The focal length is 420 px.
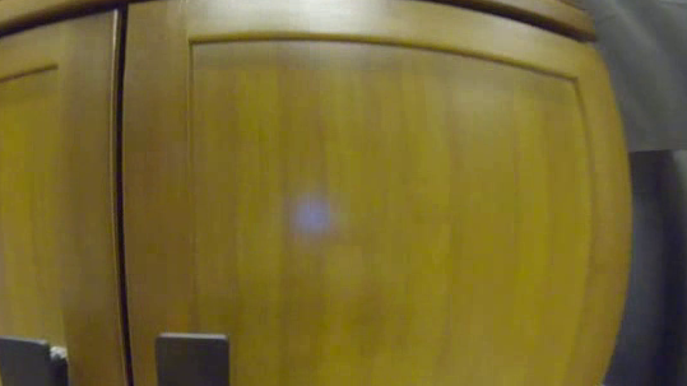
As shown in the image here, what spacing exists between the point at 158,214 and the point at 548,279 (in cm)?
20.4

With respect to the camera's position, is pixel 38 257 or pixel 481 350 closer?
pixel 38 257

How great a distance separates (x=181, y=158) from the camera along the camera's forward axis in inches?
6.87

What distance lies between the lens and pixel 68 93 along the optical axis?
0.167 m

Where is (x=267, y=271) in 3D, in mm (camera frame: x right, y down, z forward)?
(-34, 40, 176)

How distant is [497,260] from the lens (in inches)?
7.66

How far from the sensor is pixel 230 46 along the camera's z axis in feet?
0.600

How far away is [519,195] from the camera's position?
19.9 centimetres

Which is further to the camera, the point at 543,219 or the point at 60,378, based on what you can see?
the point at 543,219

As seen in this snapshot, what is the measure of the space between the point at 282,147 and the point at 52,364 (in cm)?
15.1

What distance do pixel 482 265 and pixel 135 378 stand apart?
7.38 inches

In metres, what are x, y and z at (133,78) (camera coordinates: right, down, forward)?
(-0.095, -0.070, 0.174)

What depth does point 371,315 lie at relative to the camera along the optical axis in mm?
183

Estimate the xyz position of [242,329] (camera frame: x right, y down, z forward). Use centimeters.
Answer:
(-4.5, 7.1, 17.3)

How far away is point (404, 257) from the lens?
0.612ft

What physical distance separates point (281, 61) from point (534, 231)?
0.155 m

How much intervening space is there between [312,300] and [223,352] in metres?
0.049

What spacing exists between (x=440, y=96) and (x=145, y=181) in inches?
5.89

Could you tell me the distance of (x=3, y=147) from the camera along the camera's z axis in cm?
15.7

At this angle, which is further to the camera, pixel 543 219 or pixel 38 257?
pixel 543 219

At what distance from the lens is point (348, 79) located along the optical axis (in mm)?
190
